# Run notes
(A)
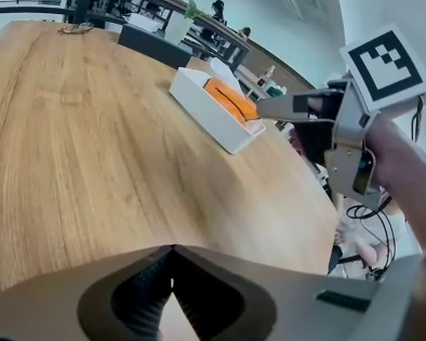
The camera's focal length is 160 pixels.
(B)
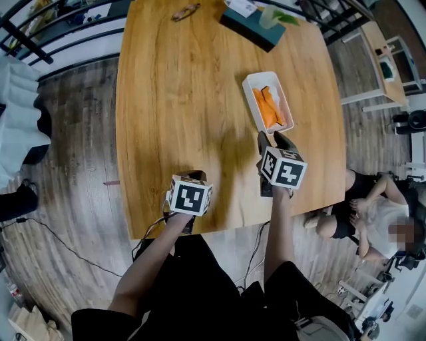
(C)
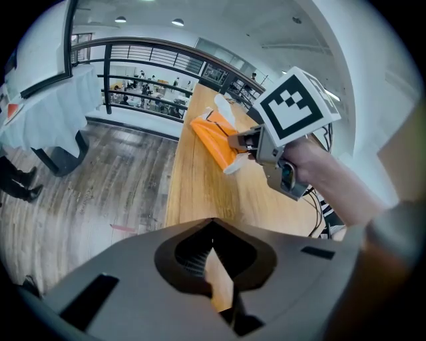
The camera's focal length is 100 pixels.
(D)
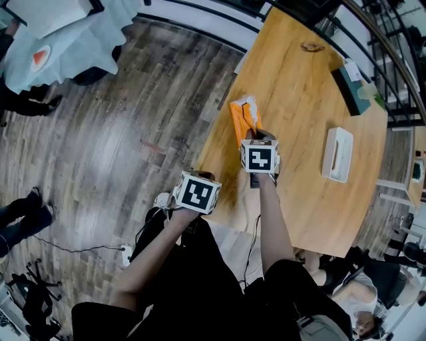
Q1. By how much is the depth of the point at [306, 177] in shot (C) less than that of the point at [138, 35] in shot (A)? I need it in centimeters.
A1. 26.0 cm

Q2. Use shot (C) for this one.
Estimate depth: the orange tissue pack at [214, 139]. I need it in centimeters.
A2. 22.7 cm

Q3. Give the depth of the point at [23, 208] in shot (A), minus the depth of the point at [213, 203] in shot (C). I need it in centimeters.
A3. -9.8 cm

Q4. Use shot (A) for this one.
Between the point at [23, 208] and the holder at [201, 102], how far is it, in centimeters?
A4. 32.2 cm

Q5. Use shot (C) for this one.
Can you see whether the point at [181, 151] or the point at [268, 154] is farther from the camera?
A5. The point at [181, 151]

